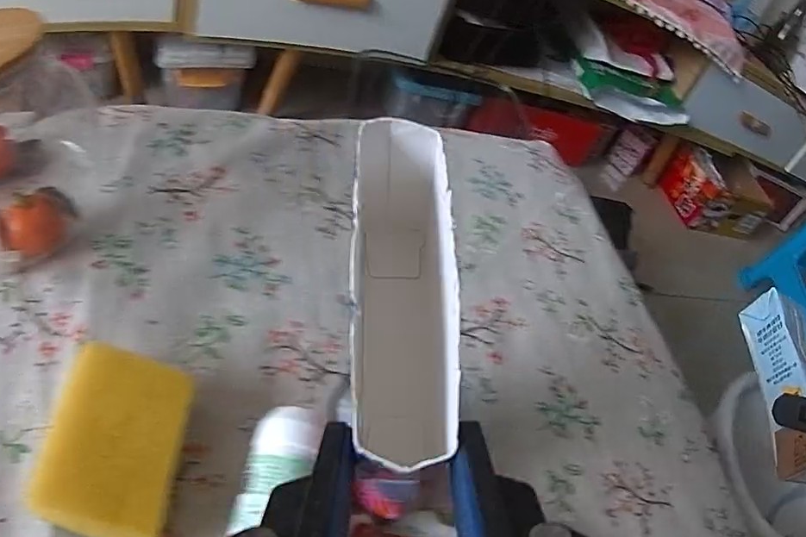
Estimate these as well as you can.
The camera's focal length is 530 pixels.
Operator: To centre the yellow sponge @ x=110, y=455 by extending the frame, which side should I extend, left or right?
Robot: left
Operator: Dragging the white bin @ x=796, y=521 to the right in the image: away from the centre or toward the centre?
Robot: away from the centre
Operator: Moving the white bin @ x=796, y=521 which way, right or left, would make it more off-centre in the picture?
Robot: right
